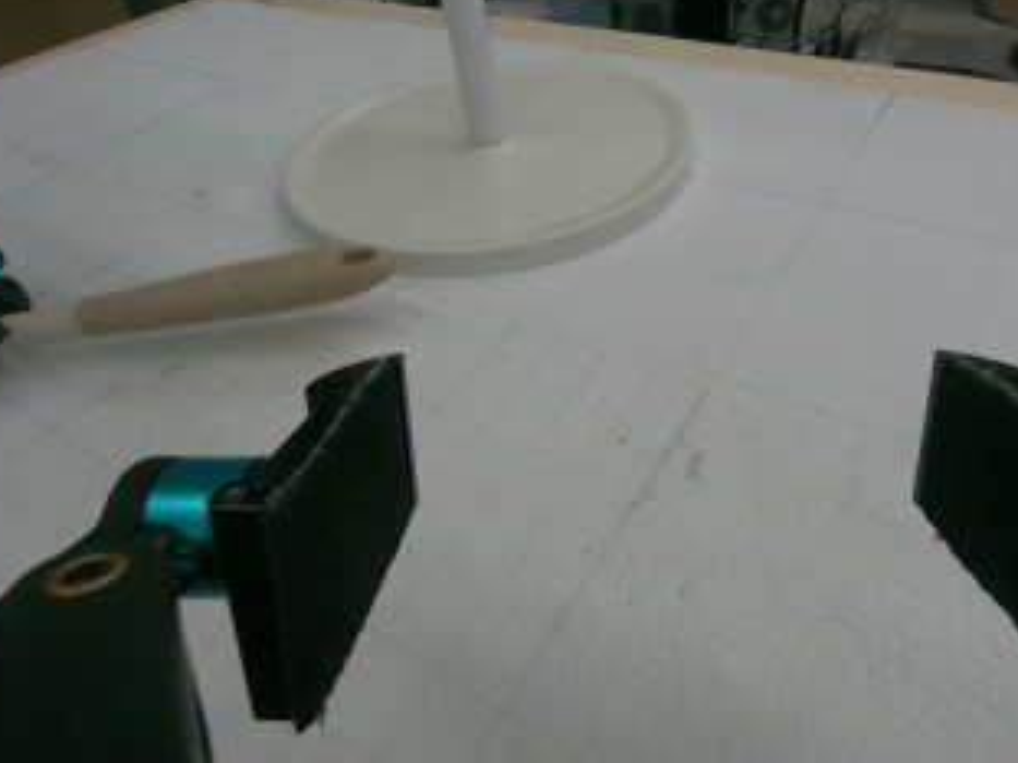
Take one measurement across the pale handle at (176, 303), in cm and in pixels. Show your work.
True size ≈ 14.0 cm
Edges: (11, 337), (386, 262)
Size in pixels = √((386 - 11)² + (337 - 262)²) = 382 px
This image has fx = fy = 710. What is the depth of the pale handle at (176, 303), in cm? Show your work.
Distance = focal length · true size / size in pixels = 710 · 14.0 / 382 = 26.0 cm
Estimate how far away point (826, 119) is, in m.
0.380
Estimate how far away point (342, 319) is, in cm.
28.2
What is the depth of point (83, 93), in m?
0.489
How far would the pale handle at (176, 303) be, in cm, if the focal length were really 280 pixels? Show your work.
Distance = focal length · true size / size in pixels = 280 · 14.0 / 382 = 10.3 cm
